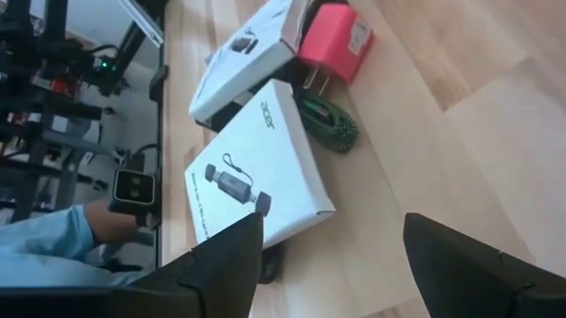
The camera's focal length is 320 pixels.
Is the pink plug seen at (335,41) less than 30 centimetres from the gripper's fingertips?
Answer: yes
